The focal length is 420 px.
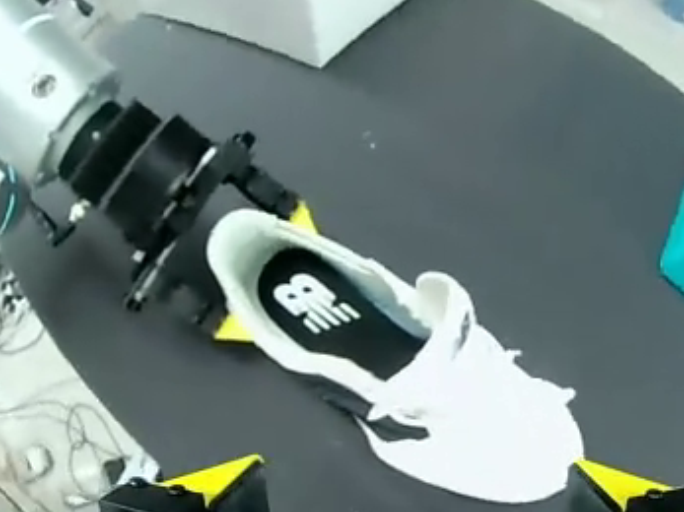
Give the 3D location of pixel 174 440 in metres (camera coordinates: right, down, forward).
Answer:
(-0.151, 0.149, 0.315)

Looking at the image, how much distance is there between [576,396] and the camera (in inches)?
11.22

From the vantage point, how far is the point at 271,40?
1.442 feet

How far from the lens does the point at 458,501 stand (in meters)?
0.269

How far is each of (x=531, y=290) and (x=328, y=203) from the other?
191 mm

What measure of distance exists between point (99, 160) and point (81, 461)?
127.9 cm

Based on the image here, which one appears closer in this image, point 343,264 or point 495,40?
point 343,264

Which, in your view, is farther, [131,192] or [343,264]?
[343,264]

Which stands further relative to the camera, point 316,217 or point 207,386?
point 316,217

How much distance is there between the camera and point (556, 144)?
0.371 metres

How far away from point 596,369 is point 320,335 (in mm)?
228

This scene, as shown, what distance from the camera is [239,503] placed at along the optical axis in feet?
0.292

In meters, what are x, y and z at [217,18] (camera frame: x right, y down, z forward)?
(-0.169, -0.303, 0.455)

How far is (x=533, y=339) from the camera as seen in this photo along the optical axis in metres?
0.307

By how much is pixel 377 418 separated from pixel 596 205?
0.282m

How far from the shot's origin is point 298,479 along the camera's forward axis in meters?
0.291

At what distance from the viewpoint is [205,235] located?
0.376m
